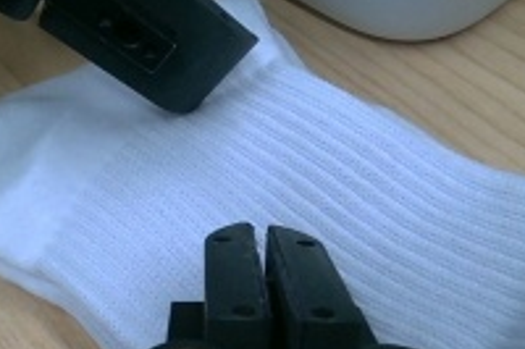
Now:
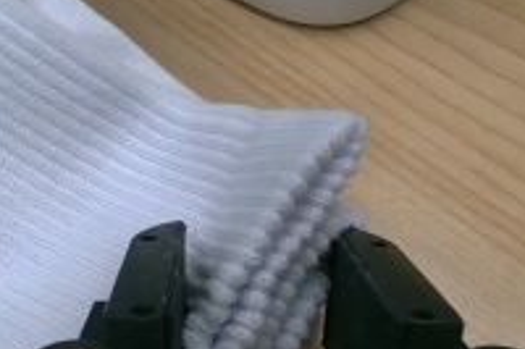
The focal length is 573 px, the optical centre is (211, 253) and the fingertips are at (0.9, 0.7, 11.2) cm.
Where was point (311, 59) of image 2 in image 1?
[391, 73]
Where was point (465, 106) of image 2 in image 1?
out of view
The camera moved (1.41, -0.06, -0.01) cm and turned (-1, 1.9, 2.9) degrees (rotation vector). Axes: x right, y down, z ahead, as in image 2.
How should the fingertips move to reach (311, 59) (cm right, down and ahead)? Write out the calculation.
Same point in image 1: (391, 73)
Lens distortion: small
Corrected for the turn = (391, 73) rotated by (1, -1.9, -2.9) degrees = (362, 55)
Disparity in x = 362 - 311 = 51 px
Pixels from centre = 362 - 211 = 151 px
Depth = (focal length * move right - pixels from centre * move ahead) / disparity = (573 * 1.41 - 151 * (-0.01)) / 51 = (807.93 - (-1.51)) / 51 = 809.44 / 51 = 15.9 cm
Right of the camera = (x - centre x) * depth / focal length = (311 - 211) * 15.9 / 573 = 2.8 cm
Down from the camera = (y - centre y) * depth / focal length = (59 - 253) * 15.9 / 573 = -5.4 cm
From the fingertips = (right, down, depth) - fingertips = (2.8, -5.4, 15.9) - (0.9, 0.7, 11.2) = (1.9, -6.1, 4.7) cm
If I closed now, would that point be between the fingertips? no
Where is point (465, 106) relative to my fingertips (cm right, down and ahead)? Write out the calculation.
Same point in image 1: out of view, so can't triangulate
Depth by eye ≈ 14.6 cm
Right of the camera = (x - centre x) * depth / focal length = (465 - 211) * 14.6 / 573 = 6.5 cm
Down from the camera = (y - centre y) * depth / focal length = (106 - 253) * 14.6 / 573 = -3.7 cm
From the fingertips = (right, down, depth) - fingertips = (6.5, -3.7, 14.6) - (0.9, 0.7, 11.2) = (5.6, -4.4, 3.4) cm
If I closed now, would that point be between the fingertips? no
